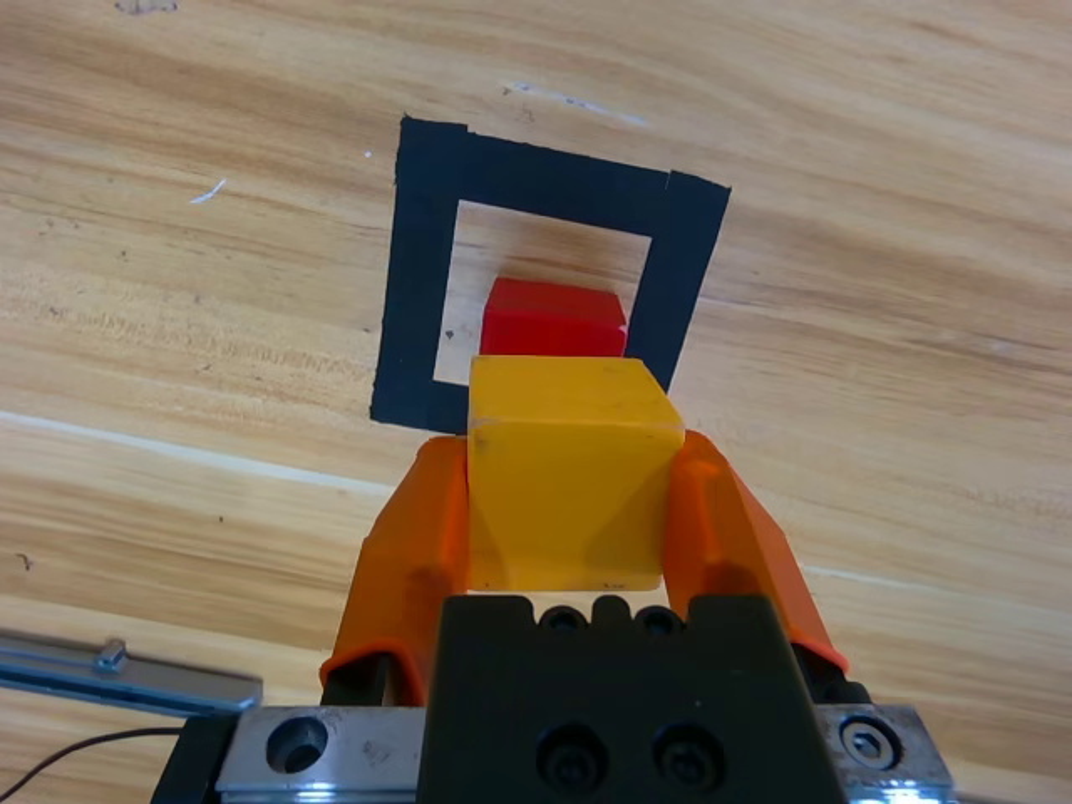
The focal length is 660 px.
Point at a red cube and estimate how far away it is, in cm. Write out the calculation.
Location: (553, 317)
Edge pixels: (484, 315), (626, 319)
Apparent size = √((626 − 484)² + (319 − 315)²) = 142 px
Physical size ≈ 4.2 cm
Depth = focal length × physical size ÷ apparent size = 660 × 4.2 ÷ 142 = 19.5 cm
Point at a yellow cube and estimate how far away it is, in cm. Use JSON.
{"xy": [568, 478], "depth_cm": 12.8}
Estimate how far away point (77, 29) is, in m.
0.19
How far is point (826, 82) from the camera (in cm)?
18.8
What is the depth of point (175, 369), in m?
0.23
